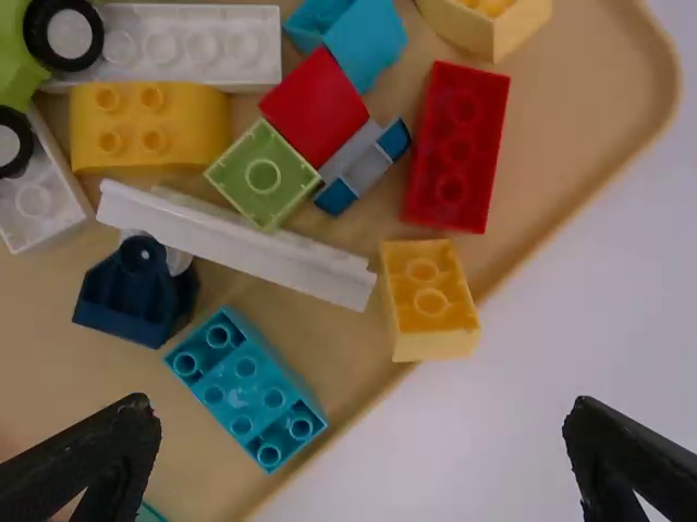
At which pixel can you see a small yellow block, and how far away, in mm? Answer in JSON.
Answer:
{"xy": [429, 302], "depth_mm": 164}

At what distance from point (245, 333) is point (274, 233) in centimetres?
4.1

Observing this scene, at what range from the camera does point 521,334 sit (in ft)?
0.652

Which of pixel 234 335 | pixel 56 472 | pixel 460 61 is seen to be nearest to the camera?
pixel 56 472

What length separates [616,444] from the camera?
0.077 metres

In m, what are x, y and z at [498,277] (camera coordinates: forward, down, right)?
(0.191, 0.006, 0.063)

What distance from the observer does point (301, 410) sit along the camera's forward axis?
0.171m

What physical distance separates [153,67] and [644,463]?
0.195 m

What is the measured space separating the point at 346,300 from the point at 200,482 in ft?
0.370

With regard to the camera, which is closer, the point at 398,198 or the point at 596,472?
the point at 596,472

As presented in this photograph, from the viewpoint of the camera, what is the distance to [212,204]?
17.1 centimetres

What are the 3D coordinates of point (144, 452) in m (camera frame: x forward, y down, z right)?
(0.089, 0.040, -0.045)

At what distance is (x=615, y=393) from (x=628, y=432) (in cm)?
15.4

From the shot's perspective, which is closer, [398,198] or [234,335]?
[234,335]

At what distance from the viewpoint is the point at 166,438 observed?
0.185 m

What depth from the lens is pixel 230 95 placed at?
0.179m

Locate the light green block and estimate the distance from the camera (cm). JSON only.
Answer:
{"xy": [263, 173], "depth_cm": 16.4}

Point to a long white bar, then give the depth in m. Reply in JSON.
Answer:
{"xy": [234, 240], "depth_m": 0.143}

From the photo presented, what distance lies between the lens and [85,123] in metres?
0.160

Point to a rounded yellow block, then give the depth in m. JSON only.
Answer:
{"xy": [149, 123], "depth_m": 0.161}

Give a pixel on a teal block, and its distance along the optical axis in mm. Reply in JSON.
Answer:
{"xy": [245, 389], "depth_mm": 167}

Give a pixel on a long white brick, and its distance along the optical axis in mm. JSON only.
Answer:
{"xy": [184, 47], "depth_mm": 167}

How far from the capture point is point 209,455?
7.33 inches
